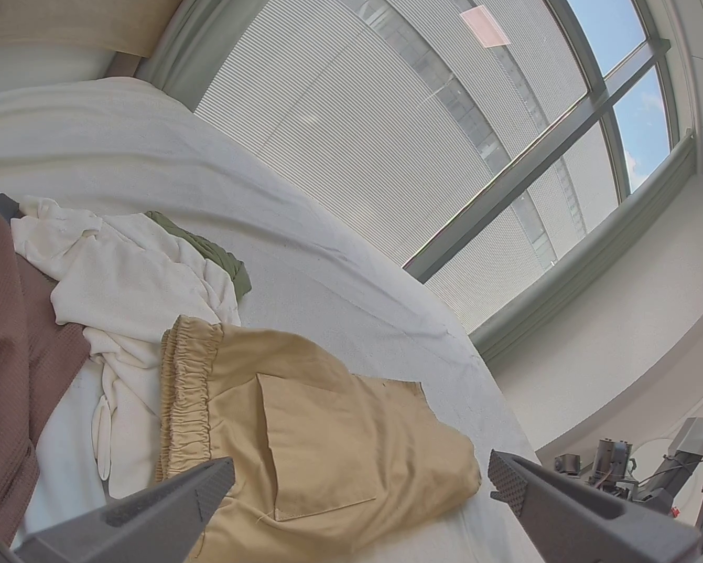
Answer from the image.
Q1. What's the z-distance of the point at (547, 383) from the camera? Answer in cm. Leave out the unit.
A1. 159.4

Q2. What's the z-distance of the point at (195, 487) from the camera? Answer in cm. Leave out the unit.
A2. 5.7

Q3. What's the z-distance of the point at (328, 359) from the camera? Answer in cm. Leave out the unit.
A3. 30.8

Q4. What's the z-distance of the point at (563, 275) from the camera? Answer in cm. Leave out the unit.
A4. 155.2

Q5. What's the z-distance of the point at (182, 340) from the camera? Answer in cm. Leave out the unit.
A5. 15.5

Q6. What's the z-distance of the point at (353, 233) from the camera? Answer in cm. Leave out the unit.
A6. 116.5

